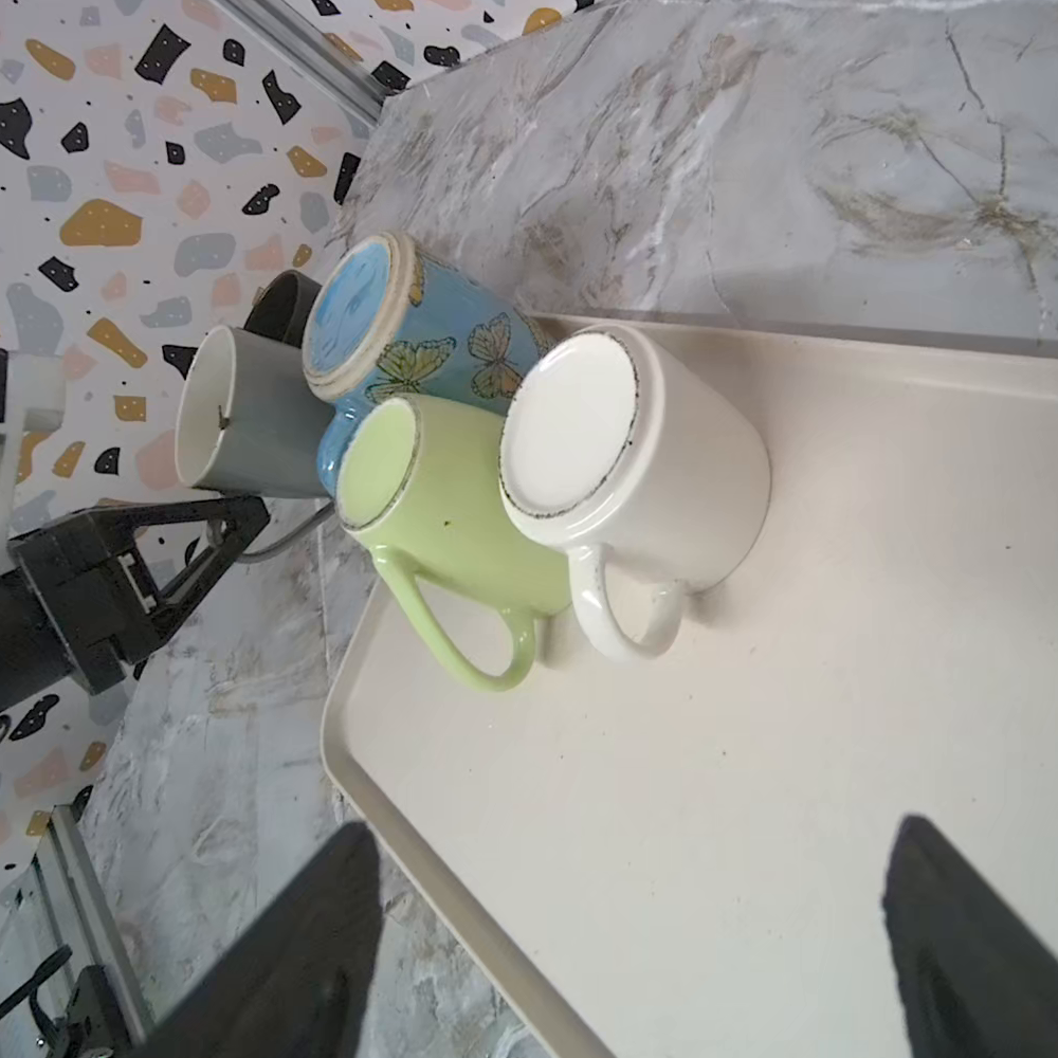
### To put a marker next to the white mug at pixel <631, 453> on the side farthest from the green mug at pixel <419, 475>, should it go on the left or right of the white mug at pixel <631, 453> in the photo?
right

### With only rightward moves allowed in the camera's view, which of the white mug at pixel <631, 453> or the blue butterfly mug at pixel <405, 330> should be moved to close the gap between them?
the blue butterfly mug

